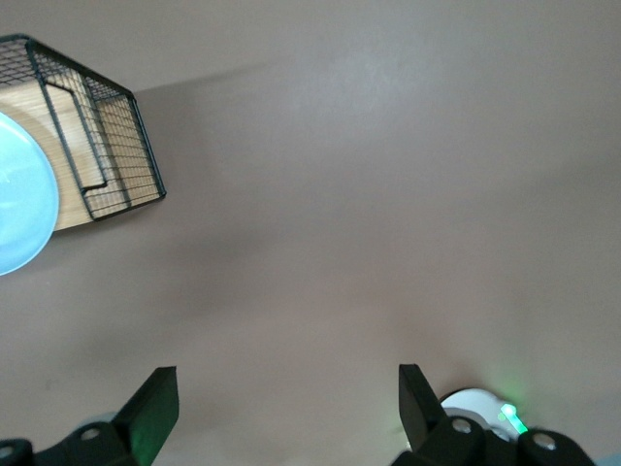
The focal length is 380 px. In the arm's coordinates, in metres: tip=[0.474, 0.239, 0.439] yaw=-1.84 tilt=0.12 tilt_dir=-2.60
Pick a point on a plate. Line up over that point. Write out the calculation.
Plate: at (29, 189)
Going straight down, the gripper lands at: (279, 217)
Gap right in the image: about -0.264 m
Gap up in the image: about 0.064 m
Image right, in the arm's axes = (cos(yaw), sin(yaw)) = (cos(-1.84), sin(-1.84)) = (-0.266, -0.964)
Image up, in the arm's axes = (-sin(yaw), cos(yaw)) = (0.964, -0.266)
Move = gap right * image right + gap up * image up = -0.264 * (-0.266, -0.964) + 0.064 * (0.964, -0.266) = (0.132, 0.237) m
Goal = tip + move = (0.474, 0.239) + (0.132, 0.237) = (0.606, 0.476) m
Length of the move = sqrt(0.132^2 + 0.237^2) = 0.271 m
Already lined up (within 0.02 m)? 0.271 >= 0.02, so no
